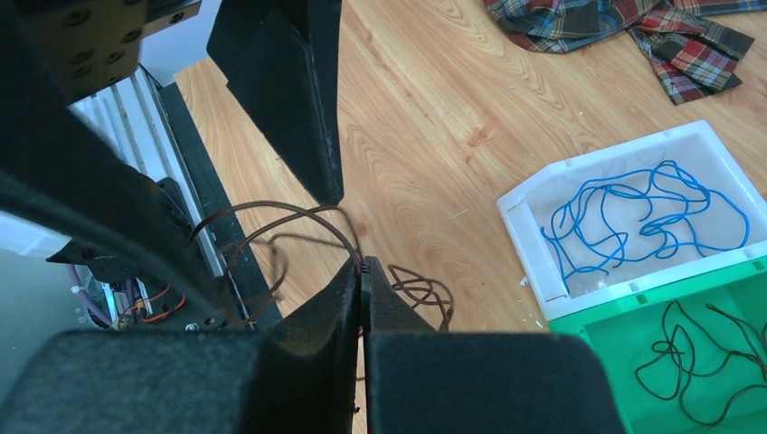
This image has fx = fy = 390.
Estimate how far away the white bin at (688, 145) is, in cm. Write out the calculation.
Physical size ≈ 12.1 cm
Edge pixels: (614, 146), (656, 286)
Apparent size = √((656 − 614)² + (286 − 146)²) = 146 px
Distance = focal length × physical size / apparent size = 390 × 12.1 / 146 = 32.3 cm
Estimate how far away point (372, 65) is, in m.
0.501
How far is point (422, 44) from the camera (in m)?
0.503
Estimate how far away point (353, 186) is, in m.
0.441
